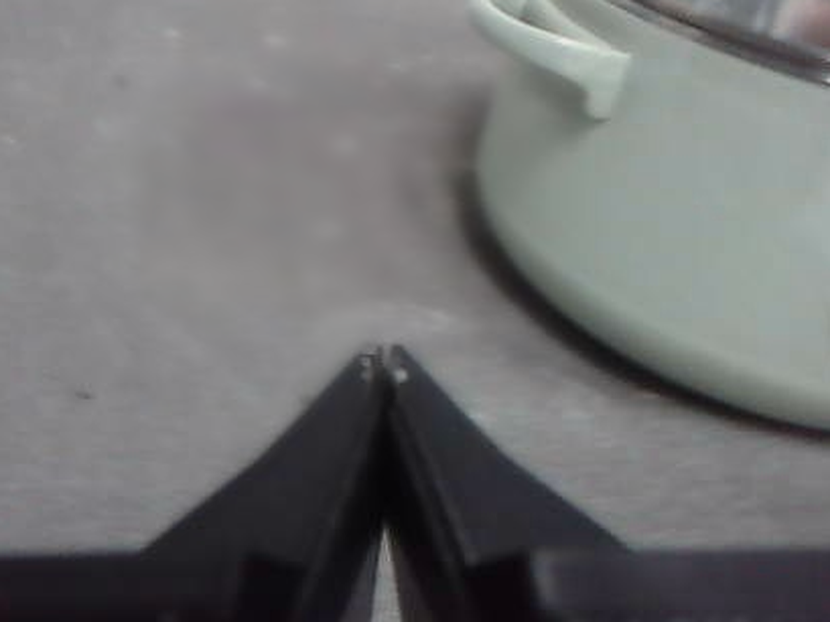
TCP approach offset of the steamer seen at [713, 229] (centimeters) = 15.6
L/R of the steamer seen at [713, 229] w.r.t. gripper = right
